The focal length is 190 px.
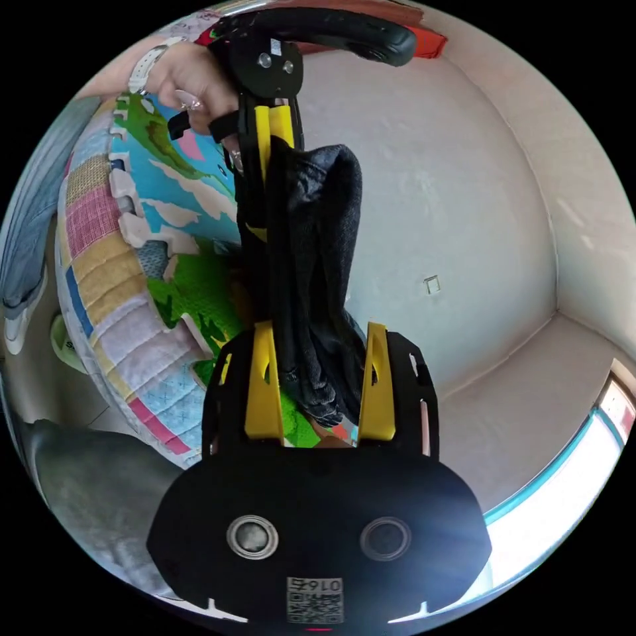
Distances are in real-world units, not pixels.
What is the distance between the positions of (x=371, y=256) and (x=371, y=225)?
0.570 ft

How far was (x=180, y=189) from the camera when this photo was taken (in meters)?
0.218

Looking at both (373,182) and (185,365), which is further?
(373,182)

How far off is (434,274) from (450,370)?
31.31 inches

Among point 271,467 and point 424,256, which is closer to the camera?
point 271,467

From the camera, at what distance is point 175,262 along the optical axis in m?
0.167

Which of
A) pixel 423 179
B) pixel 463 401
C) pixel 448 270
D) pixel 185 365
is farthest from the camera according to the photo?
pixel 463 401

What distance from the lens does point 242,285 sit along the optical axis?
29.1cm

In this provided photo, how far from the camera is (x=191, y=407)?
16.4 cm

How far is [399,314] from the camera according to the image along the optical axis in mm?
1090

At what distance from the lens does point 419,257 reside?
0.959m

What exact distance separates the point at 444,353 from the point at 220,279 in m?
1.451

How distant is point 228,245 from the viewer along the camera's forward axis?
30.1 centimetres

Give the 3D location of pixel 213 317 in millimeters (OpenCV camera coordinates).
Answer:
(-127, -7, 200)

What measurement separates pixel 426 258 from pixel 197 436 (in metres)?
1.214

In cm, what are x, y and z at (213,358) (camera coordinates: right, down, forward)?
(-11.4, 3.8, 17.9)

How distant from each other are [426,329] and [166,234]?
1.313 meters

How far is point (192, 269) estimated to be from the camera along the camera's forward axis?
19.0cm

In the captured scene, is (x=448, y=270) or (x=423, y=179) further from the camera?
(x=448, y=270)

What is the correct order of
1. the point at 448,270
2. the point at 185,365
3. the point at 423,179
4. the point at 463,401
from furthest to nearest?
1. the point at 463,401
2. the point at 448,270
3. the point at 423,179
4. the point at 185,365

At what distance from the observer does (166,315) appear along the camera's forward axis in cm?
14.1

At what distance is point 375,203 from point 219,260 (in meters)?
0.945

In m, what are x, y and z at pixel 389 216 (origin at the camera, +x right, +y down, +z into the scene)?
(0.383, -0.585, 0.893)
